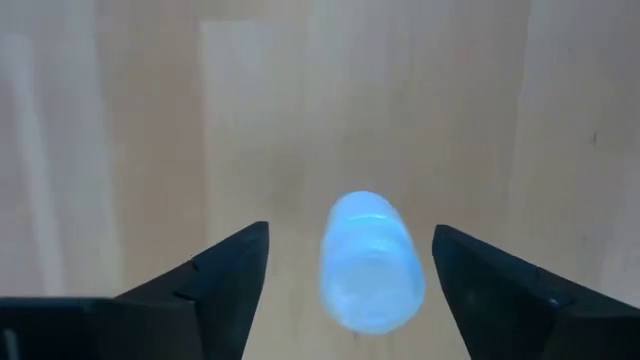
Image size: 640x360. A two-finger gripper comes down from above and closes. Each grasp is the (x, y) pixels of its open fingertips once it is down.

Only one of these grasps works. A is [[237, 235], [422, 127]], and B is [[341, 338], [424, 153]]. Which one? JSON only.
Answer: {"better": "B", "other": "slips"}

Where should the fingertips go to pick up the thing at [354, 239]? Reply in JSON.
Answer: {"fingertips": [[297, 257], [436, 237]]}

